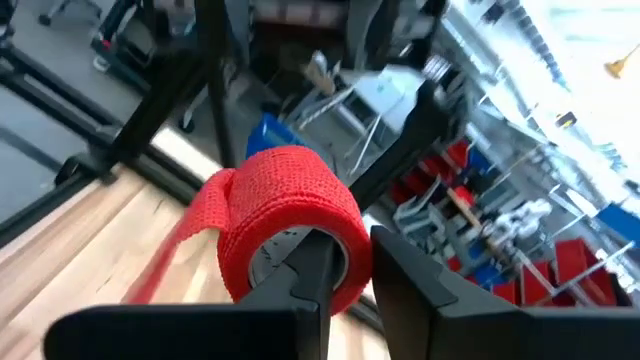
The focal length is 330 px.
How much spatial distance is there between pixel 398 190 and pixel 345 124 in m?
1.303

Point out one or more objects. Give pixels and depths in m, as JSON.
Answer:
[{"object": "red bandage roll", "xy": [290, 235], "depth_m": 0.089}]

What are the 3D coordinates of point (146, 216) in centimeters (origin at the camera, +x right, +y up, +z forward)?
(-25.7, -5.0, 47.0)

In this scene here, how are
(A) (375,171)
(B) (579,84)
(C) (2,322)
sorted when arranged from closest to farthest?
1. (C) (2,322)
2. (A) (375,171)
3. (B) (579,84)

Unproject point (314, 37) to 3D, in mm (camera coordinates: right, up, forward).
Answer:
(-5, 93, 207)

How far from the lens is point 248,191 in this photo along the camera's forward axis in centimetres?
9.7

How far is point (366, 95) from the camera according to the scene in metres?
4.806

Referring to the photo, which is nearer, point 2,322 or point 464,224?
point 2,322

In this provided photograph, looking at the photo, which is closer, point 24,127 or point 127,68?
point 24,127

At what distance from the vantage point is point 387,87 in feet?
15.534

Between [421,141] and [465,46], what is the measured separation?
15.244 ft

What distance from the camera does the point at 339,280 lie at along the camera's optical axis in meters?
0.096

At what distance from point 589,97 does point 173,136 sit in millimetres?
4730

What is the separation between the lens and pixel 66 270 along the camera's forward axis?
342mm

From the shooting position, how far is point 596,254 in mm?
2637

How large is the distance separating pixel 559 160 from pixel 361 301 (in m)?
4.793

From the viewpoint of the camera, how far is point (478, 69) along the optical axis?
4411 mm

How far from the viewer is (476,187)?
4.520 metres
